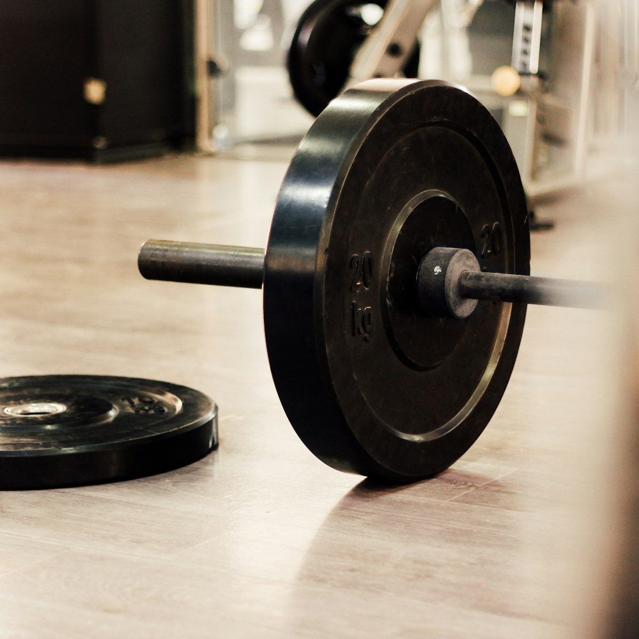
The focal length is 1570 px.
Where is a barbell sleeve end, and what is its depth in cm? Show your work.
Pixel: (201, 264)
Opposite edges: (137, 257), (262, 269)
Size in the image = √((262 - 137)² + (269 - 257)²) = 126 px
Physical size ≈ 15.0 cm
Depth = focal length · physical size / size in the image = 1570 · 15.0 / 126 = 186.9 cm
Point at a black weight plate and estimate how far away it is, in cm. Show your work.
Pixel: (369, 275)
Opposite edges: (376, 473), (411, 83)
Size in the image = √((411 - 376)² + (473 - 83)²) = 392 px
Physical size ≈ 42.9 cm
Depth = focal length · physical size / size in the image = 1570 · 42.9 / 392 = 171.8 cm
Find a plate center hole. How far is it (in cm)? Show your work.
Pixel: (34, 409)
Opposite edges: (4, 411), (66, 407)
Size in the image = √((66 - 4)² + (411 - 407)²) = 62 px
Physical size ≈ 7.8 cm
Depth = focal length · physical size / size in the image = 1570 · 7.8 / 62 = 197.5 cm
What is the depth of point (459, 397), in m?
1.857
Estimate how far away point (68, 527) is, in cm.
172.3
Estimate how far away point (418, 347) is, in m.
1.770
